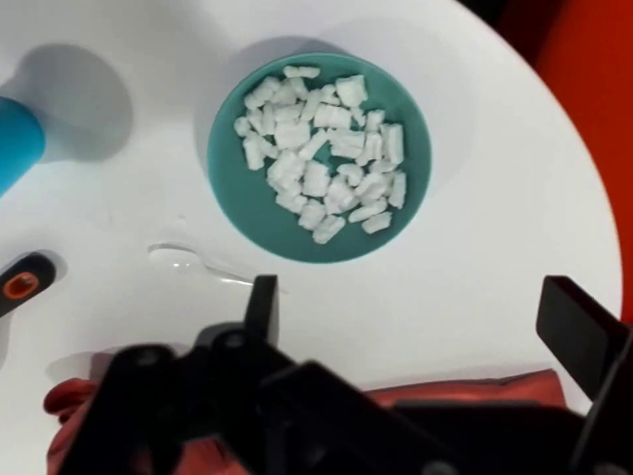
measured depth of pixel 422,137: 372 mm
est. distance pixel 465,76 to pixel 277,137: 164 mm
camera-nearest of pixel 514,80 and pixel 374,408: Pixel 374,408
depth to pixel 277,137: 410 mm
spatial distance pixel 514,80 to pixel 337,107: 149 mm
pixel 444,167 camera range: 442 mm
pixel 465,76 depth from viewpoint: 402 mm
